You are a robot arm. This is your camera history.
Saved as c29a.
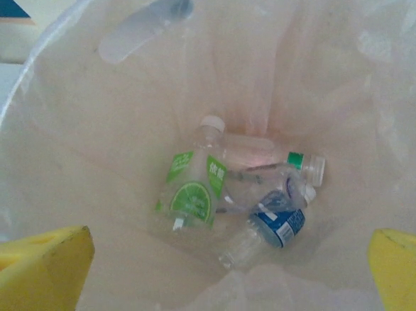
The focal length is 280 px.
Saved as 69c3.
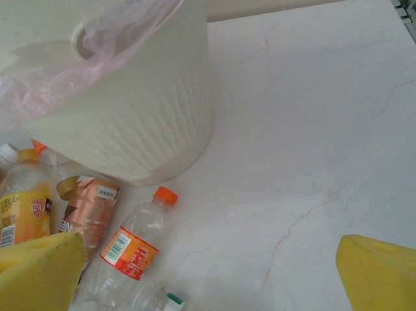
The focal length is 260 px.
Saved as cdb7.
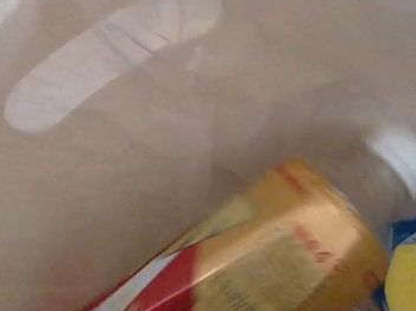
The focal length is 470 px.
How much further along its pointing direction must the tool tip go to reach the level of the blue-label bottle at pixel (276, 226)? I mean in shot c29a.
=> 184 millimeters
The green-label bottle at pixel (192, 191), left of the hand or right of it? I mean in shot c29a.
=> left
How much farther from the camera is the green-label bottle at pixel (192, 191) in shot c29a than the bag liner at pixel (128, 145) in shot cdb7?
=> 90 millimeters
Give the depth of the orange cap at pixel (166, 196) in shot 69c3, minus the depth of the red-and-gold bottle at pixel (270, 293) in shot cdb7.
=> 159 millimeters
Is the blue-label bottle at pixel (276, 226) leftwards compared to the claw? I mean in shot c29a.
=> no
